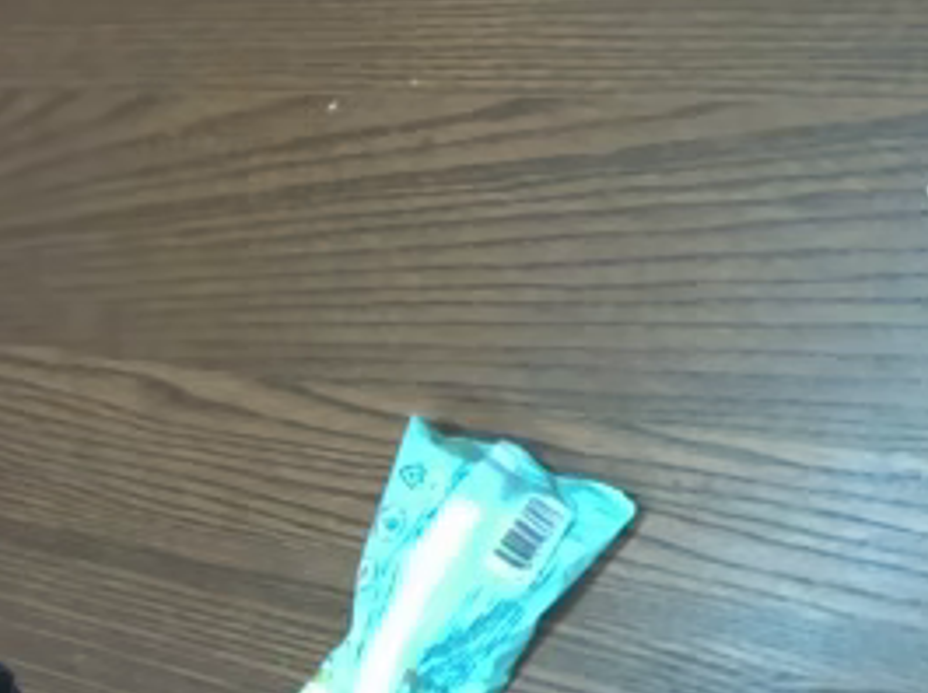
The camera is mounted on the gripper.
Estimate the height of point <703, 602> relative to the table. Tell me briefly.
It's 0.0 cm up.
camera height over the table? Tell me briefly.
It's 37.6 cm up.
